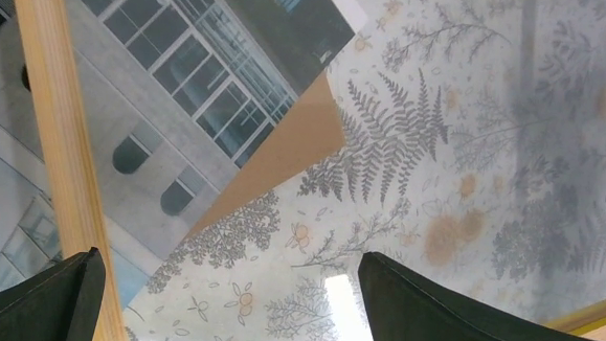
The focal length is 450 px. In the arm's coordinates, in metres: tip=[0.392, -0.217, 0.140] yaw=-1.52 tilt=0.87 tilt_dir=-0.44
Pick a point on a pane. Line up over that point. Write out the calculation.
Pane: pixel (221, 109)
Spot straight below the gripper: (129, 208)
Error right in the picture ~ 0.056 m
Error up in the picture ~ 0.056 m
Picture right, in the arm's axes = (cos(yaw), sin(yaw)) = (cos(-1.52), sin(-1.52)) = (0.051, -0.999)
Picture up, in the arm's axes = (-sin(yaw), cos(yaw)) = (0.999, 0.051)
Move = error right * picture right + error up * picture up = 0.056 * (0.051, -0.999) + 0.056 * (0.999, 0.051) = (0.059, -0.053) m
Goal = tip + move = (0.392, -0.217) + (0.059, -0.053) = (0.451, -0.270) m
Distance to move = sqrt(0.059**2 + (-0.053)**2) = 0.079 m
Already lined up (within 0.02 m)? 0.079 >= 0.02, so no
